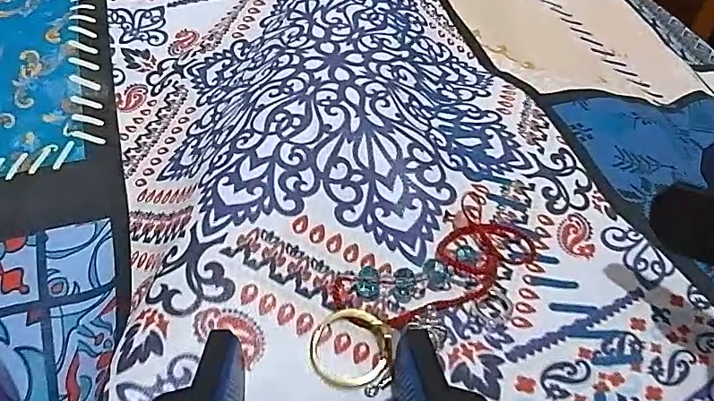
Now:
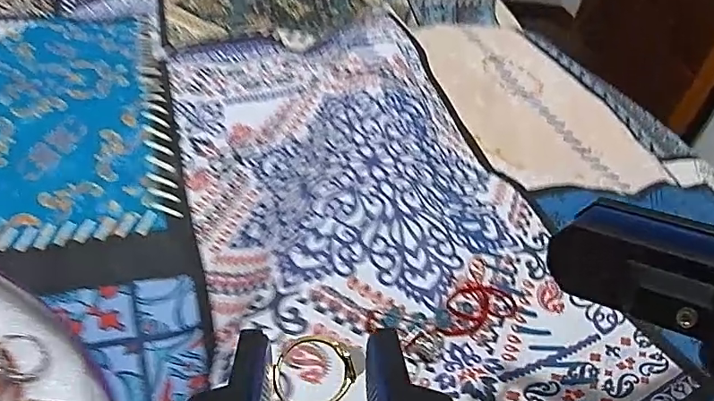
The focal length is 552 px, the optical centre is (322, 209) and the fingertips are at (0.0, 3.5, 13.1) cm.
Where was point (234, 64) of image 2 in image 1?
out of view
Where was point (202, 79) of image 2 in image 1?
out of view
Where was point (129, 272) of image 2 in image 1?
[41, 218]
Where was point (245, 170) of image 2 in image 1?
[184, 83]
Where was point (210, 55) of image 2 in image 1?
out of view
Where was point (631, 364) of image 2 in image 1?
[685, 335]
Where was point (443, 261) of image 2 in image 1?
[427, 192]
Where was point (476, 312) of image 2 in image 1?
[474, 261]
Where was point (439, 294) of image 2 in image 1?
[421, 239]
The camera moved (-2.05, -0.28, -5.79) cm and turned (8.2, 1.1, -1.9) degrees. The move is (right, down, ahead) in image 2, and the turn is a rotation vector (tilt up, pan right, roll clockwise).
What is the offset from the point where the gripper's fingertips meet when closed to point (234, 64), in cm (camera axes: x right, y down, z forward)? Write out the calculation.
Match in image 1: out of view, so can't triangulate
Depth ~ 34.6 cm
Right of the camera ~ -5.7 cm
Down from the camera ~ -9.4 cm
Offset = (right, down, depth) - fingertips = (-5.7, -9.4, 34.6) - (0.0, 3.5, 13.1) = (-5.7, -12.9, 21.5) cm
Would the fingertips close on that exact spot? no
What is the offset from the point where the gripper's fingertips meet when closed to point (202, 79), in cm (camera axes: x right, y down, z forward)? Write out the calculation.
Match in image 1: out of view, so can't triangulate
Depth ~ 32.8 cm
Right of the camera ~ -7.4 cm
Down from the camera ~ -8.0 cm
Offset = (right, down, depth) - fingertips = (-7.4, -8.0, 32.8) - (0.0, 3.5, 13.1) = (-7.4, -11.5, 19.7) cm
Would the fingertips close on that exact spot? no
